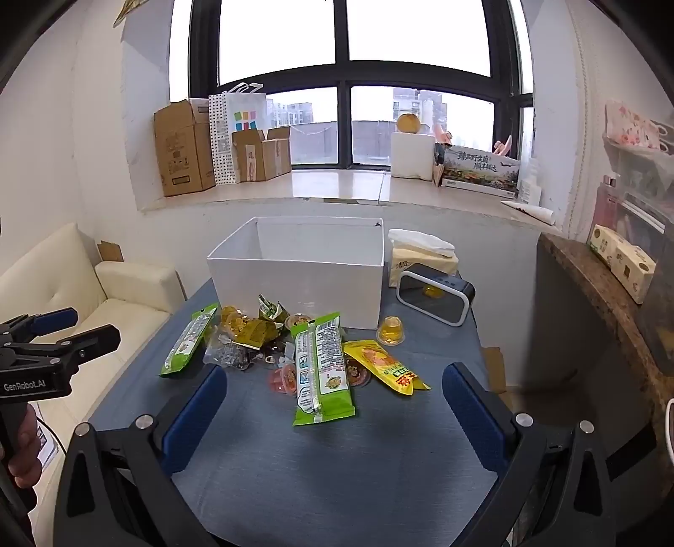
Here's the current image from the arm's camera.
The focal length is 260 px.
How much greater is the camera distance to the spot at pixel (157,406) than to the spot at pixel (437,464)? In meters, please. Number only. 0.057
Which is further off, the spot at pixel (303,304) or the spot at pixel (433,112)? spot at pixel (433,112)
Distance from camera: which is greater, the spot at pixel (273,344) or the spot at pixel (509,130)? spot at pixel (509,130)
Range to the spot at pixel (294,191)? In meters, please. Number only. 0.713
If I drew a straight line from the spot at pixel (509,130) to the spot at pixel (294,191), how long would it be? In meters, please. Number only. 0.956
